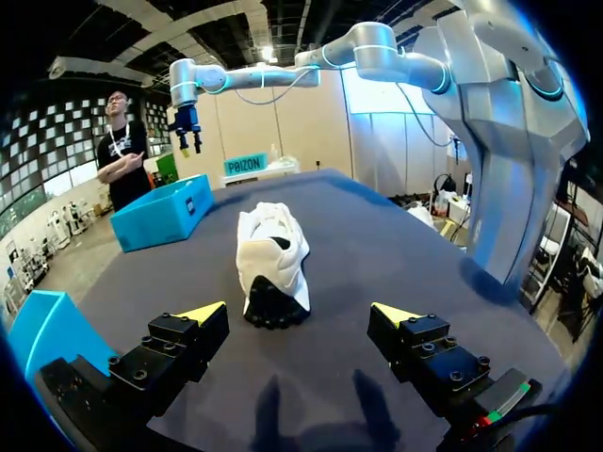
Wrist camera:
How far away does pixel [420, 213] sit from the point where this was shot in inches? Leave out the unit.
66.7
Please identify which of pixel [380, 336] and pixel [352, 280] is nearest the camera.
pixel [380, 336]
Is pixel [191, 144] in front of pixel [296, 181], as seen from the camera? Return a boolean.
False
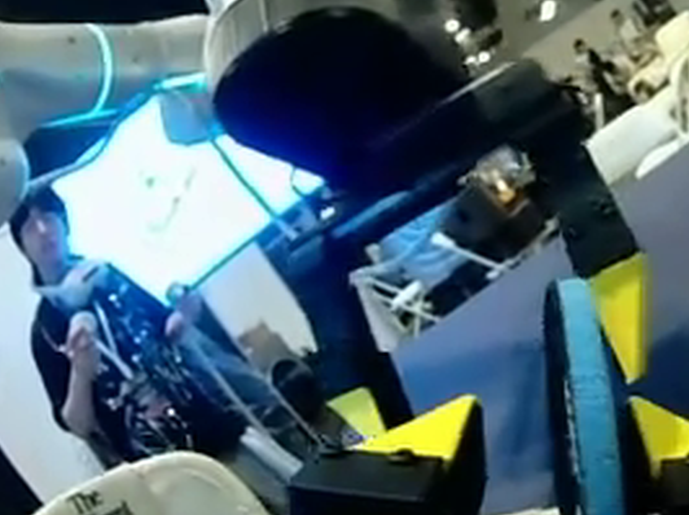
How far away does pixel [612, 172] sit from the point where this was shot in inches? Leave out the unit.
57.2
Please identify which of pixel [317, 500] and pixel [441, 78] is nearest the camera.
pixel [317, 500]
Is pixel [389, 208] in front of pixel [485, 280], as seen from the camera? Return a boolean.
True
